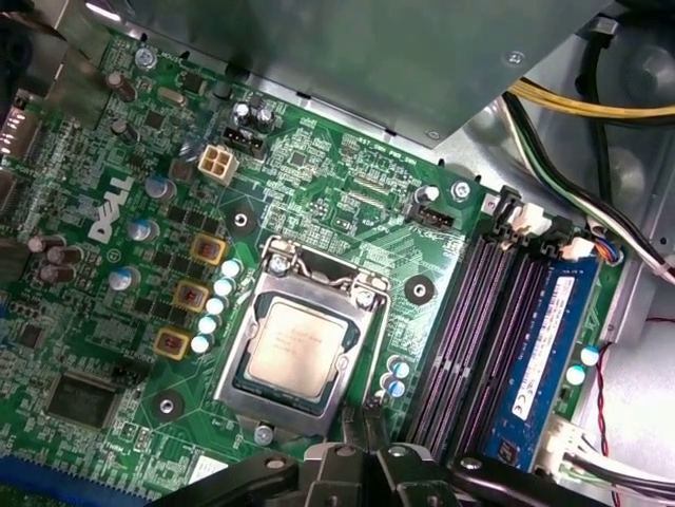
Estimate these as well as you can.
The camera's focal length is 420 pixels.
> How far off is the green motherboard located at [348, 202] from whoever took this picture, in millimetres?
165 mm
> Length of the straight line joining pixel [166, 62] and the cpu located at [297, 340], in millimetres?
117 mm
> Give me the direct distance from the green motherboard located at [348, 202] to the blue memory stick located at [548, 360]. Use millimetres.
93 mm
